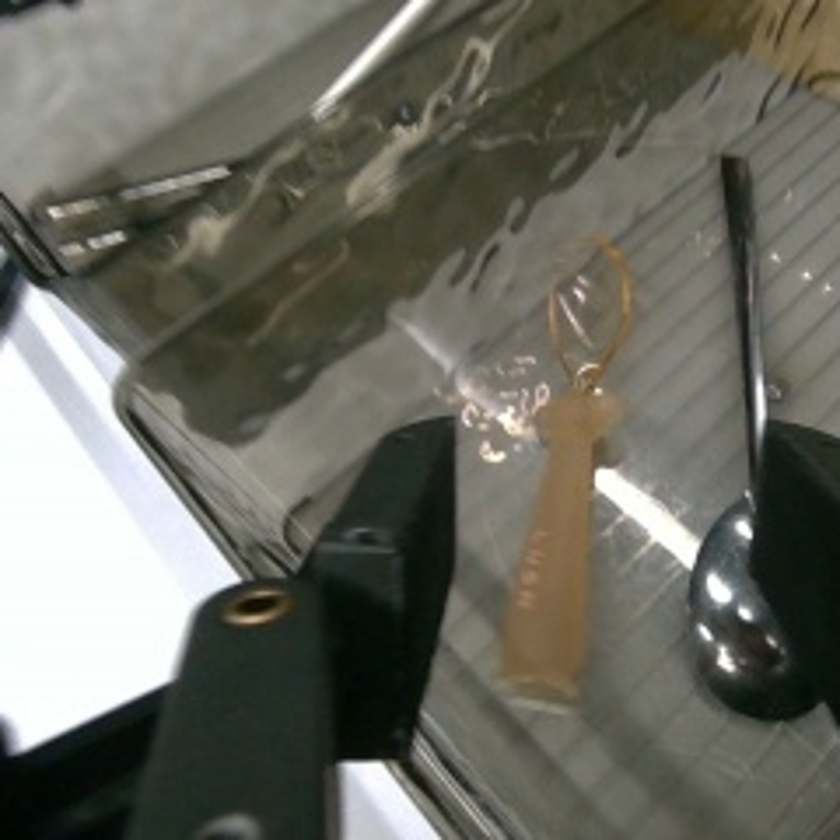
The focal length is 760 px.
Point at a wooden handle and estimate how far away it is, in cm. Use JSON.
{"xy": [544, 638], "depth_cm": 18.9}
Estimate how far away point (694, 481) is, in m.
0.206
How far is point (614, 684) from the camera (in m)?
0.182
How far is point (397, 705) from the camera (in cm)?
7.5
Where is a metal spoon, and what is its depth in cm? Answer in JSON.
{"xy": [747, 666], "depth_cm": 17.1}
